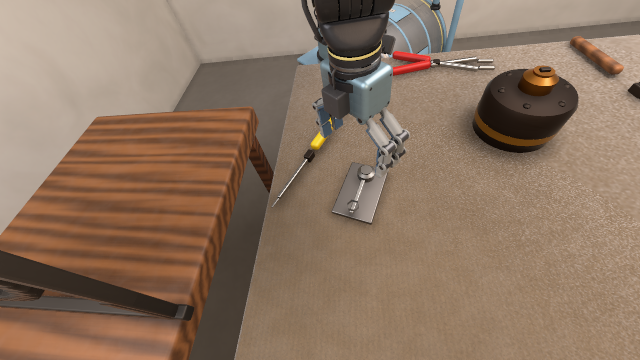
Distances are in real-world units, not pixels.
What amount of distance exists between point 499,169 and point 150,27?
252.1cm

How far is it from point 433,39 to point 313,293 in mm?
1359

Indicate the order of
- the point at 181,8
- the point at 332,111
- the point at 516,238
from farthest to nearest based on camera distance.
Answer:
the point at 181,8 > the point at 516,238 > the point at 332,111

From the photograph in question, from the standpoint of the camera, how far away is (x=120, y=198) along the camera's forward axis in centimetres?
76.1

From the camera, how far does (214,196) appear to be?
716 millimetres

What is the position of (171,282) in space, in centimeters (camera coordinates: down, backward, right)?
(23.4, -59.3, -33.9)

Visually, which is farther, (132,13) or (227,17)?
(227,17)

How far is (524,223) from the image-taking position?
557 millimetres

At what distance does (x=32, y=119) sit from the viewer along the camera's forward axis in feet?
4.20

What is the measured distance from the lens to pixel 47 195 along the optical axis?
811mm

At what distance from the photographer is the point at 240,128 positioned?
0.86 metres

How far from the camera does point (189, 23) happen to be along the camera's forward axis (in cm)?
233.3

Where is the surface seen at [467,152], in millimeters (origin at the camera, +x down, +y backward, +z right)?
(-72, -682, 387)

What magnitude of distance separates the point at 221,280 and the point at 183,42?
2212 millimetres

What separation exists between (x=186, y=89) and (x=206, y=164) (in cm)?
201.8

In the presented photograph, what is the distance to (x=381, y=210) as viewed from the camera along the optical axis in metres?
0.62

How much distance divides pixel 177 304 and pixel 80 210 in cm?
49.1

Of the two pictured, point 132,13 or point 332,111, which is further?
point 132,13

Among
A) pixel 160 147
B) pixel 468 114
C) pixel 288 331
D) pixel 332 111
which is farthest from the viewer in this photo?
pixel 160 147

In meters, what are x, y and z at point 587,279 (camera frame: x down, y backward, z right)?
(0.185, -0.483, 0.497)

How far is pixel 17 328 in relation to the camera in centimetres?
58.2

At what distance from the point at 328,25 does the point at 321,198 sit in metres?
0.45
